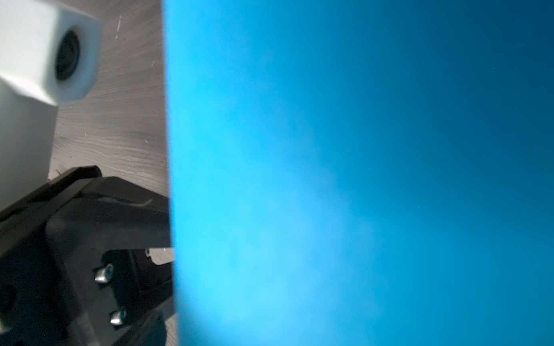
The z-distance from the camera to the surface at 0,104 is 9 centimetres.
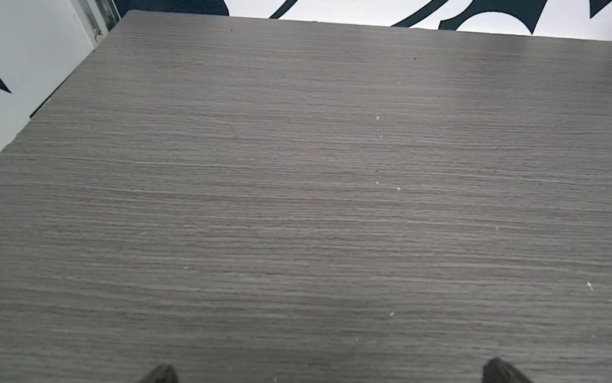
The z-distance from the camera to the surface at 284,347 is 16 centimetres.
